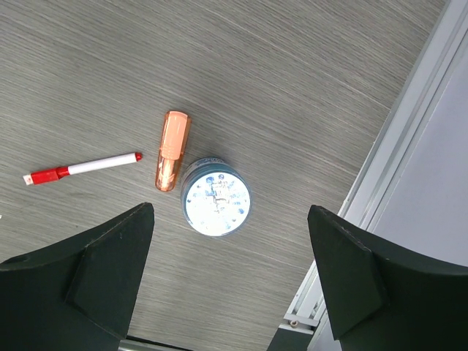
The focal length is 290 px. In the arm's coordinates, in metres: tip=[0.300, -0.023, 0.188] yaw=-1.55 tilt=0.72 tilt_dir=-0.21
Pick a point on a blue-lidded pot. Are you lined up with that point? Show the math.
Blue-lidded pot: at (216, 200)
Going straight down, the gripper lands at: (208, 174)
Gap right in the image ≈ 0.008 m
Gap up in the image ≈ -0.023 m
Image right, in the arm's axes = (cos(yaw), sin(yaw)) = (cos(-1.55), sin(-1.55)) = (0.021, -1.000)
Image up, in the arm's axes = (-sin(yaw), cos(yaw)) = (1.000, 0.021)
Move = gap right · image right + gap up · image up = 0.008 · (0.021, -1.000) + (-0.023) · (1.000, 0.021) = (-0.023, -0.008) m
Goal = tip + move = (0.300, -0.023) + (-0.023, -0.008) = (0.277, -0.031) m
Distance to move = √((-0.023)² + (-0.008)²) = 0.024 m
Lined up (within 0.02 m)? 0.024 ≥ 0.02, so no
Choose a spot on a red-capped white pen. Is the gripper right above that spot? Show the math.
Red-capped white pen: at (46, 175)
Going straight down, the gripper lands at: (208, 174)
Gap right in the image ≈ -0.153 m
Gap up in the image ≈ -0.008 m
Image right, in the arm's axes = (cos(yaw), sin(yaw)) = (cos(-1.55), sin(-1.55)) = (0.021, -1.000)
Image up, in the arm's axes = (-sin(yaw), cos(yaw)) = (1.000, 0.021)
Move = gap right · image right + gap up · image up = -0.153 · (0.021, -1.000) + (-0.008) · (1.000, 0.021) = (-0.011, 0.153) m
Goal = tip + move = (0.300, -0.023) + (-0.011, 0.153) = (0.289, 0.130) m
Distance to move = √((-0.011)² + 0.153²) = 0.153 m
Lined up (within 0.02 m)? 0.153 ≥ 0.02, so no
